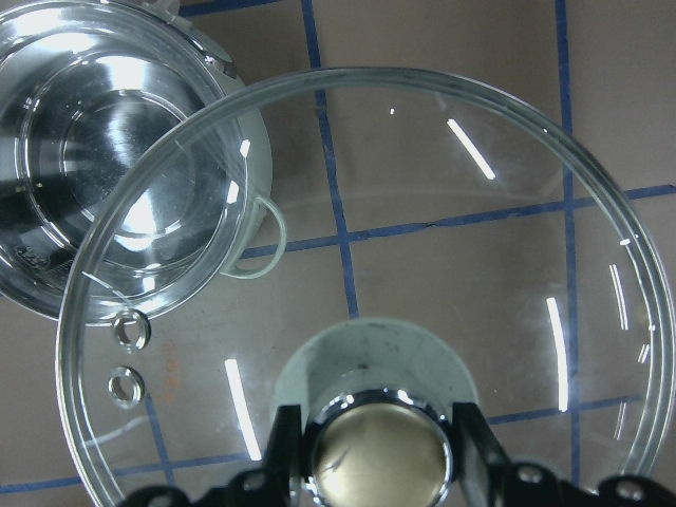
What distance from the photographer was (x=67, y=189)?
1.484 ft

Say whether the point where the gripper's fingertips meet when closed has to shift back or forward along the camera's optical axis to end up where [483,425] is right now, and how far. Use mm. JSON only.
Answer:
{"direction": "back", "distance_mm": 22}

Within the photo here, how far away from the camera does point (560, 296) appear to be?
0.526 meters

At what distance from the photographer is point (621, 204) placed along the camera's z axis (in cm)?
18.7

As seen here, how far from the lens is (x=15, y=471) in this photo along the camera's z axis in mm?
570

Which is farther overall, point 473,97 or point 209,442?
point 209,442

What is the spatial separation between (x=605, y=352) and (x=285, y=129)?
0.419 metres

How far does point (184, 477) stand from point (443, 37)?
560 mm

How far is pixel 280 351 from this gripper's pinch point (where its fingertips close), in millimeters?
390

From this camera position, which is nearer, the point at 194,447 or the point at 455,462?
the point at 455,462

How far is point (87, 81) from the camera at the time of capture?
1.388ft

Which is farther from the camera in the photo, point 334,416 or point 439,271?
point 439,271

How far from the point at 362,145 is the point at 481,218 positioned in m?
0.144

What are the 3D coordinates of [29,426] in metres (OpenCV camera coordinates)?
(-0.362, 0.202, 0.556)

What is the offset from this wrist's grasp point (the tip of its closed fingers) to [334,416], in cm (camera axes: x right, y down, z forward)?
(-1.4, -1.2, -2.0)

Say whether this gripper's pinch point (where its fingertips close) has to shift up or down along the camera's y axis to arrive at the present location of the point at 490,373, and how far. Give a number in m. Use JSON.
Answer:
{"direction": "down", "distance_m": 0.078}

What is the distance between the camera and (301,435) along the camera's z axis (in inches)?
5.89

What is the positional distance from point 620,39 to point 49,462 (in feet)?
2.516

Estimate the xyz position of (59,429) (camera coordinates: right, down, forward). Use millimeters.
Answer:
(-327, 206, 558)

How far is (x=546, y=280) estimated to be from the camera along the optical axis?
20.58 inches

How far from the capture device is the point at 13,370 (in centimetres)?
54.0

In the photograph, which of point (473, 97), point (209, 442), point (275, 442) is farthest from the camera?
point (209, 442)

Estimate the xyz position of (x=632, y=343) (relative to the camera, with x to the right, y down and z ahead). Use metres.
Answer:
(0.314, 0.102, 0.531)

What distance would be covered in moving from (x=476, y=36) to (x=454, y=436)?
42.1 centimetres

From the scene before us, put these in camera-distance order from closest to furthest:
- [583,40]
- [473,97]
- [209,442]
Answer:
[473,97] < [583,40] < [209,442]

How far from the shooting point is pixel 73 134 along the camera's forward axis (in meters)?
0.444

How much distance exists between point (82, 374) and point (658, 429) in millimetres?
237
